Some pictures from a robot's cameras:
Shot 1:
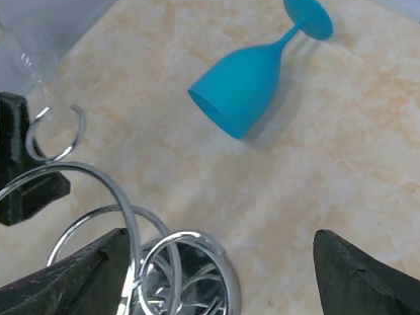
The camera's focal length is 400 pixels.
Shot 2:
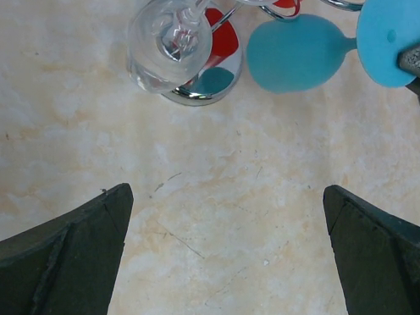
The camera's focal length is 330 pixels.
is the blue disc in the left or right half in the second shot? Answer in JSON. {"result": "right"}
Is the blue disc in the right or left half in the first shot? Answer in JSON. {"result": "right"}
